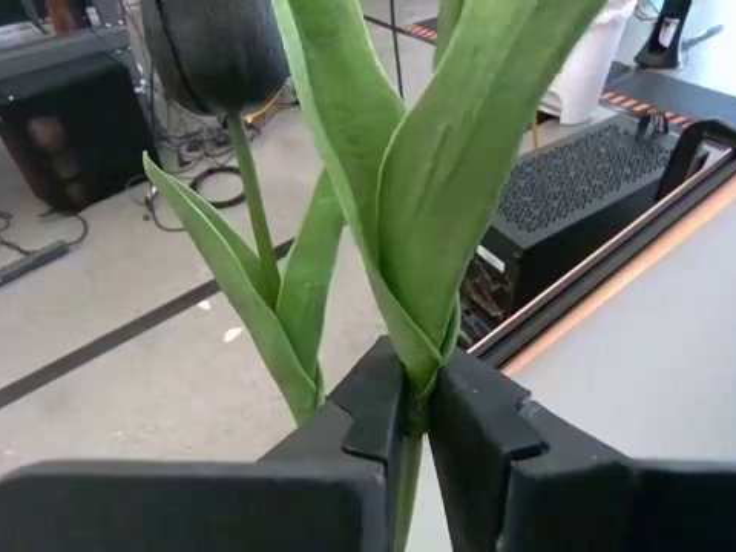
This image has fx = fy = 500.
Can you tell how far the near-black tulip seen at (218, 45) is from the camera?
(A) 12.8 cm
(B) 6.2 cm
(A)
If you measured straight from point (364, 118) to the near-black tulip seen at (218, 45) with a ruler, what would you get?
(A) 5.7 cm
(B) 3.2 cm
(A)
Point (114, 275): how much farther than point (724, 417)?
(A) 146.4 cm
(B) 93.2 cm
(A)
